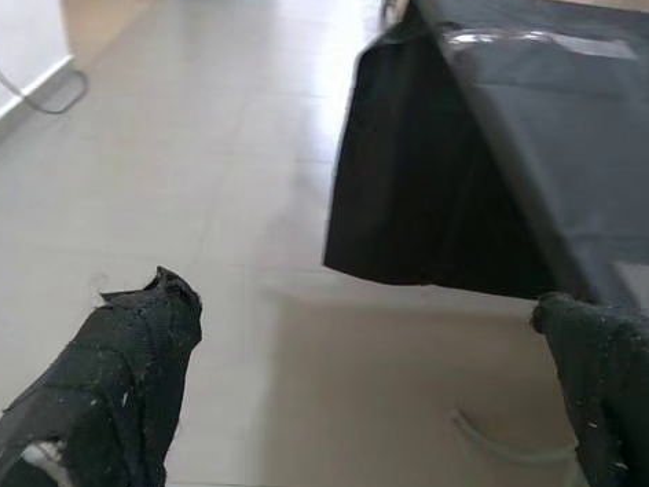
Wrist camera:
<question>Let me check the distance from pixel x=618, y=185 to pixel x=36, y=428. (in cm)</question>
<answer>~35.4 cm.</answer>
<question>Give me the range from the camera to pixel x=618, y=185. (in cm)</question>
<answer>~33.9 cm.</answer>
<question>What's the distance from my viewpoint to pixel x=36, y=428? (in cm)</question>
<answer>~6.2 cm.</answer>
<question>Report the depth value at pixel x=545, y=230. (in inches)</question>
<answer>~12.0 in.</answer>
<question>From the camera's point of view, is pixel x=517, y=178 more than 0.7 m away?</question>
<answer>No.</answer>
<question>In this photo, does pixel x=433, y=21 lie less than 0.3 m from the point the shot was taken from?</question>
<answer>No.</answer>
